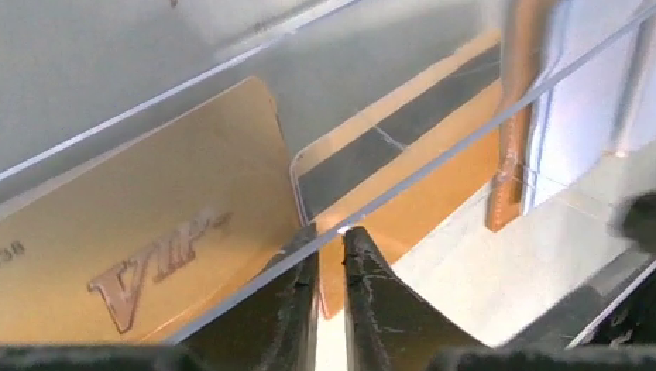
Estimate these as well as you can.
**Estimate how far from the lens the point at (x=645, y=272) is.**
42.1cm

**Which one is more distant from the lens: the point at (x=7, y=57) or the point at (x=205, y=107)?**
the point at (x=205, y=107)

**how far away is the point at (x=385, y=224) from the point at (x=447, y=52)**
5.6cm

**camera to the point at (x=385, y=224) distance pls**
18.9cm

